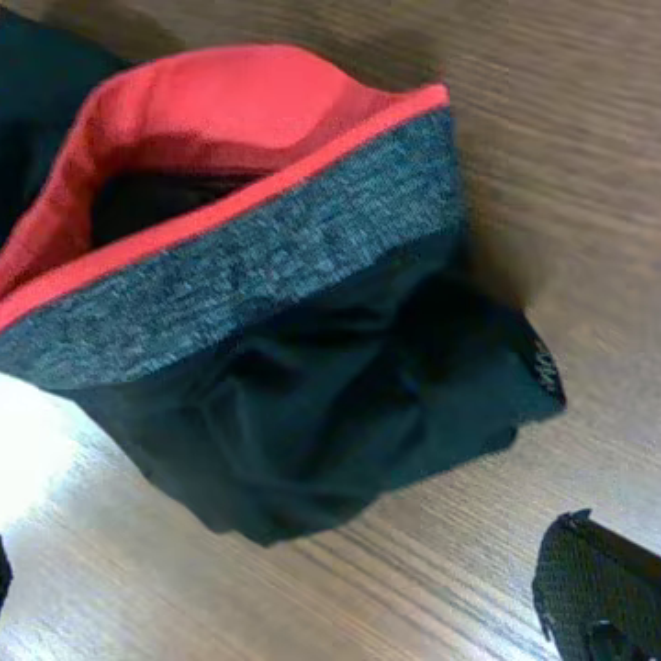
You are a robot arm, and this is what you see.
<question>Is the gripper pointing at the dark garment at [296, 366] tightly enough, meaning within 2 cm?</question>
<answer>No.</answer>
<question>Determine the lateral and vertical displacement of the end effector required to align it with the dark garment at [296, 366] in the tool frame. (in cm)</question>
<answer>It's 1 cm right and 3 cm down.</answer>
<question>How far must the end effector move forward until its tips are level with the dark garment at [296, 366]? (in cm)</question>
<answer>12 cm along the approach axis.</answer>
